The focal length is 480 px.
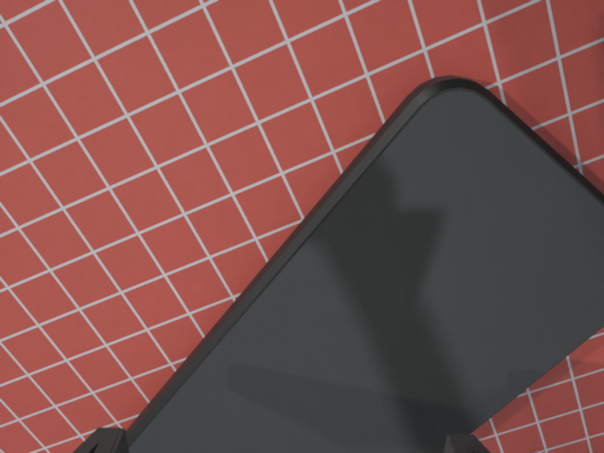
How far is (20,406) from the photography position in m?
0.136

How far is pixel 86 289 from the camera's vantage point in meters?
0.120

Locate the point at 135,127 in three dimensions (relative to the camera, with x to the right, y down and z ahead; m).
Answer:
(-0.036, -0.021, 0.103)

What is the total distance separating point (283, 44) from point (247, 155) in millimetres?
24

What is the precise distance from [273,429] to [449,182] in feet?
0.263

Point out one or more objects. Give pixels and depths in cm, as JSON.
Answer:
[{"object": "phone", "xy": [401, 295], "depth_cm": 11.2}]

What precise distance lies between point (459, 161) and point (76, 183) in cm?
8.4

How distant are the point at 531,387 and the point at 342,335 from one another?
0.061 metres

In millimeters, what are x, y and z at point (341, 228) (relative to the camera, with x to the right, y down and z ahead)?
(9, 0, 105)

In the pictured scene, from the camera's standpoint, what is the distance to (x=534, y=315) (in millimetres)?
115

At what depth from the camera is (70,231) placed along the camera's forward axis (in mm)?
113

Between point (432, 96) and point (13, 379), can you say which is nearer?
point (432, 96)

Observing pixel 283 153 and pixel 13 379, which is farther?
pixel 13 379

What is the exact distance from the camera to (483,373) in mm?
122

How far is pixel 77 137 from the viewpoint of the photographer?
10.4 cm

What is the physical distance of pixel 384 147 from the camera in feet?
0.320

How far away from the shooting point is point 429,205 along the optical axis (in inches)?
4.05
